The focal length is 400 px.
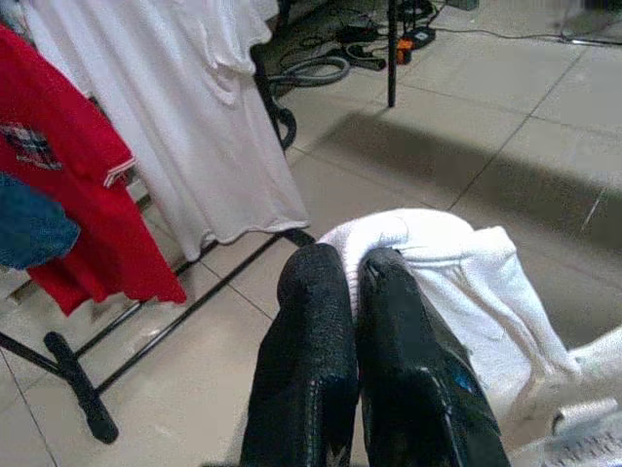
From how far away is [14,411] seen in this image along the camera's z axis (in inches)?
37.85

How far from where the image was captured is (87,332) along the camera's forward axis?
1.07 metres

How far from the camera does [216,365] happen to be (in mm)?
926

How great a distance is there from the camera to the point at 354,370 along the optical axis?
6.0cm

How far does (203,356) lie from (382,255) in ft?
3.12

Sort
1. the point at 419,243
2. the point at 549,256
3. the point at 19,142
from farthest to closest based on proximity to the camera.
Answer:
1. the point at 549,256
2. the point at 19,142
3. the point at 419,243

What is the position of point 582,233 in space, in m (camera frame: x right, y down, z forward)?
(0.692, 0.000, 0.996)

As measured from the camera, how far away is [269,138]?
89.7 cm

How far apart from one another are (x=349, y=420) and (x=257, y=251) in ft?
3.51

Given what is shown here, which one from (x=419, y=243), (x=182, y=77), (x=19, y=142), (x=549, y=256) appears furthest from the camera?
(x=549, y=256)

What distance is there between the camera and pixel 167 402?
0.90 m

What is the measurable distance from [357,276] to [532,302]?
0.224 ft

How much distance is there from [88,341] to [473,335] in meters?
1.15

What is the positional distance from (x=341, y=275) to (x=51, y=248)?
0.75m

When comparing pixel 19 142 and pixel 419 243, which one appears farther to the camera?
pixel 19 142

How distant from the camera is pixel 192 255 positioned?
1.10 metres

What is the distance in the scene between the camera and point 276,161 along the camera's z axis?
3.063 ft

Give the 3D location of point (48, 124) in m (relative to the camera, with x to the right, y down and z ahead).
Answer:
(-0.387, -0.161, 0.582)

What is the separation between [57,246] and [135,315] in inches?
17.49

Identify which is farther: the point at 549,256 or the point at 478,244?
the point at 549,256

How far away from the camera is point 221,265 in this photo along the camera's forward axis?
44.05 inches

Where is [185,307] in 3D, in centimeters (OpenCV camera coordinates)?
(-33.2, 19.6, 105.1)
